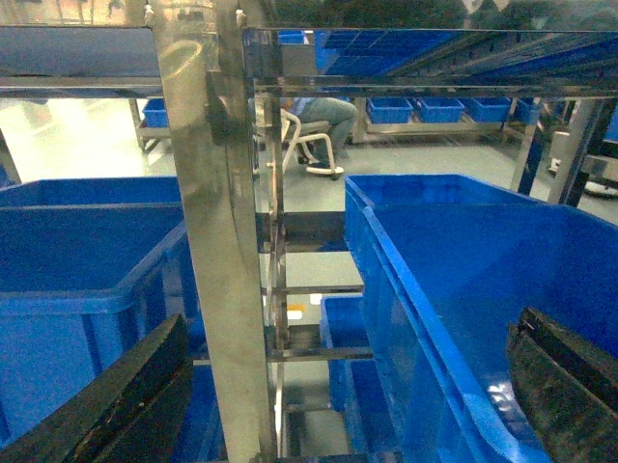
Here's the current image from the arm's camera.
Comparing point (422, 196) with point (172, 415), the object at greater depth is point (422, 196).
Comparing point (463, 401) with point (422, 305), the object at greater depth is point (422, 305).
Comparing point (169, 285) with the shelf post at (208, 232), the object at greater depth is point (169, 285).
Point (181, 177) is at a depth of 21 cm.
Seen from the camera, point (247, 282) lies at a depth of 23 cm.
